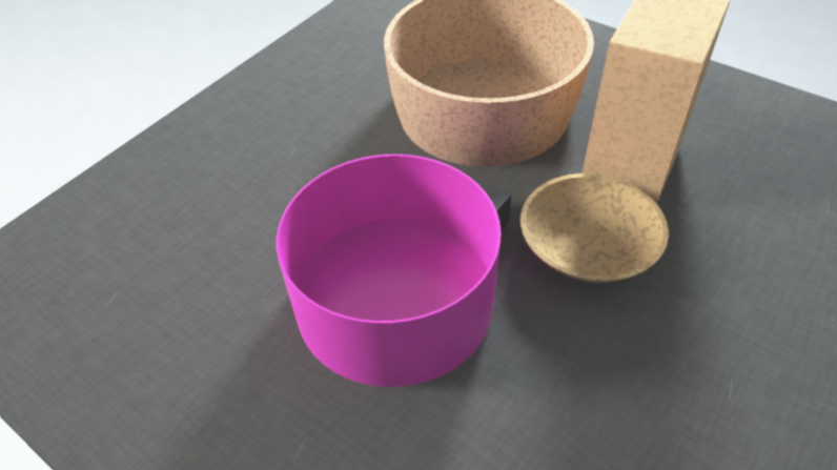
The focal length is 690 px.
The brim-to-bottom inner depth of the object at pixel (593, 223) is 2.1 cm.
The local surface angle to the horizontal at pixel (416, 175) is 90 degrees.
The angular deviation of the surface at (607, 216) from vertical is 53 degrees.
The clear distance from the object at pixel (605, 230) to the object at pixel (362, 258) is 2.4 cm.
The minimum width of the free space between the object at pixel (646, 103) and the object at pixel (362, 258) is 9.4 cm.
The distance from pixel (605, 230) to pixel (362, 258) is 15.7 cm.
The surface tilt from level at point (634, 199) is 58 degrees.
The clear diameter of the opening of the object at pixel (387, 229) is 11.8 cm.
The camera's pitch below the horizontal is 49 degrees.
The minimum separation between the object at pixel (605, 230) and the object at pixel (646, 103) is 0.6 cm.
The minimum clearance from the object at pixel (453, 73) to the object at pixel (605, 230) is 4.0 cm.
